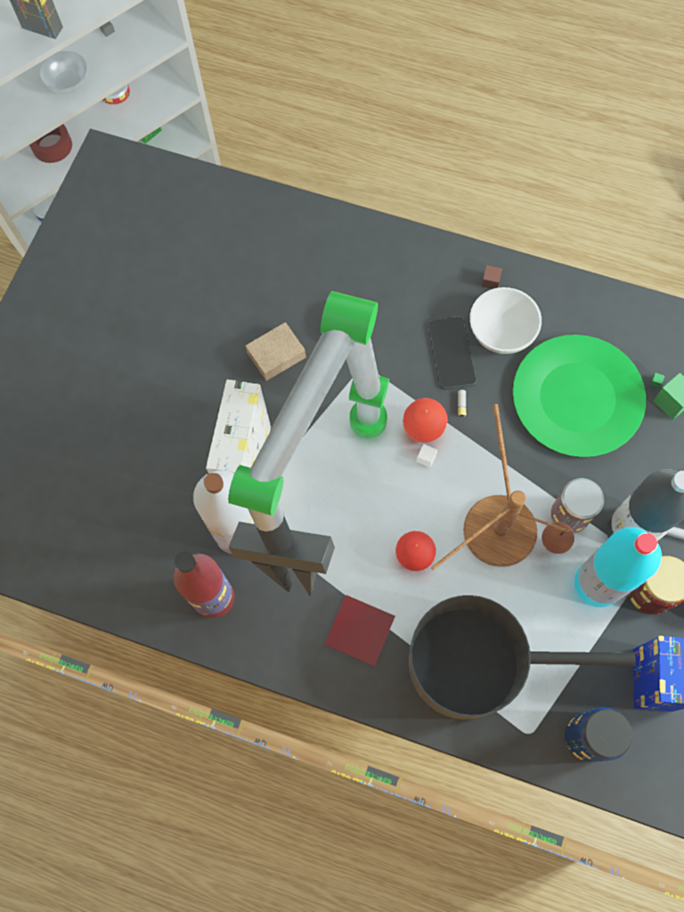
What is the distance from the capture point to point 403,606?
171.2 cm

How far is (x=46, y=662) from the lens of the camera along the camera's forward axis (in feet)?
3.642

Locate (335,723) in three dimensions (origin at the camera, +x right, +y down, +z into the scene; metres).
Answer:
(-0.018, 0.712, 2.515)

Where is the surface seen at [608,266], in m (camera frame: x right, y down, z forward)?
(0.831, -0.590, 2.947)

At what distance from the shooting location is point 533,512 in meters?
1.765

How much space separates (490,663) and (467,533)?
0.237m

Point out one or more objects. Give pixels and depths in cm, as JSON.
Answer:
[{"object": "pot", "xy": [481, 657], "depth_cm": 167.6}, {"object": "bowl", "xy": [505, 320], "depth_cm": 189.2}]

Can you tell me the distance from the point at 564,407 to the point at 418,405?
0.970 ft

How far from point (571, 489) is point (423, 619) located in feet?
1.147

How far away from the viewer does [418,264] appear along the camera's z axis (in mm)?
1942

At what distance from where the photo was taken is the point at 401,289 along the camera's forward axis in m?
1.924

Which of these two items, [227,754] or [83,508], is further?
[227,754]

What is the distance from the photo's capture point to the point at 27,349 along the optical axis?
189.6cm

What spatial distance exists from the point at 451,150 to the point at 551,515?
5.721 ft

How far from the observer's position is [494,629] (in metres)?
1.692

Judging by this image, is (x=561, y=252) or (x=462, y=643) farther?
(x=561, y=252)

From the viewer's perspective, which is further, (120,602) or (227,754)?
(227,754)

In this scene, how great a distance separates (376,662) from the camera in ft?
5.508
